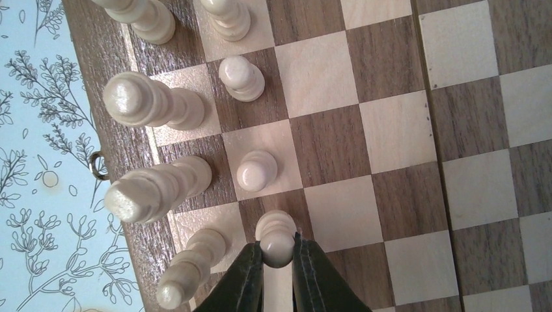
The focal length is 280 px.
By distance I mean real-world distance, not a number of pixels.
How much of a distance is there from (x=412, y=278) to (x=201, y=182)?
101 millimetres

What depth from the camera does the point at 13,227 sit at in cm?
15.5

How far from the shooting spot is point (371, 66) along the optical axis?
0.380 feet

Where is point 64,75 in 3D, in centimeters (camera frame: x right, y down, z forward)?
(-11.3, -4.4, 14.6)

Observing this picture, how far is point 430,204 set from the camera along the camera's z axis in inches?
4.73

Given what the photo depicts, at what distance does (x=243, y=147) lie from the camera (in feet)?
0.40

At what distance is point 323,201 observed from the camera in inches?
4.81

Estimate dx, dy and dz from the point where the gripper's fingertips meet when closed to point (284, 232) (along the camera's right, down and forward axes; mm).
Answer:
(1, -9, 0)

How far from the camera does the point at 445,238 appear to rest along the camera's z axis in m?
0.12

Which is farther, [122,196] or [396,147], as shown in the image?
[396,147]

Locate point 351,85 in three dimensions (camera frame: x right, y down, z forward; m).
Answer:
(0.031, -0.031, 0.117)

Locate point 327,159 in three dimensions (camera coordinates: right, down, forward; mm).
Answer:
(22, 0, 120)

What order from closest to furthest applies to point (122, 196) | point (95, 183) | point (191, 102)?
1. point (122, 196)
2. point (191, 102)
3. point (95, 183)

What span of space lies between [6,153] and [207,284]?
0.436 feet

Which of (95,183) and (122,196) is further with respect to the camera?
(95,183)

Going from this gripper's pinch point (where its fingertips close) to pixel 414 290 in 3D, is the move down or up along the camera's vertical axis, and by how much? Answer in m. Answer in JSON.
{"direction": "down", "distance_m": 0.025}

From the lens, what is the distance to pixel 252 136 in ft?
0.40

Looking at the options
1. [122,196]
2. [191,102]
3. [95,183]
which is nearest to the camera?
[122,196]

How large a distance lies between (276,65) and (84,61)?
0.08 m

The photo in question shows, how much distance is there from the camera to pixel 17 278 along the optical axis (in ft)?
0.52

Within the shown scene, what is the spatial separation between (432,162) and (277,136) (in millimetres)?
67

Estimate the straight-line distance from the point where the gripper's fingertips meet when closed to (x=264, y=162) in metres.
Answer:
0.04

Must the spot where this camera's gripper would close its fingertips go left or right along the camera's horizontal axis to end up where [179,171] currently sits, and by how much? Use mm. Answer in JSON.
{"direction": "left", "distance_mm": 35}

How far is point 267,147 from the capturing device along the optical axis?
12.1 centimetres

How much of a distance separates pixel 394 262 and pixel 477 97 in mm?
79

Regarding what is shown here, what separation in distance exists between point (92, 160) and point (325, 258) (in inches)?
4.56

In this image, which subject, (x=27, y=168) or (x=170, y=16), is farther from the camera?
(x=27, y=168)
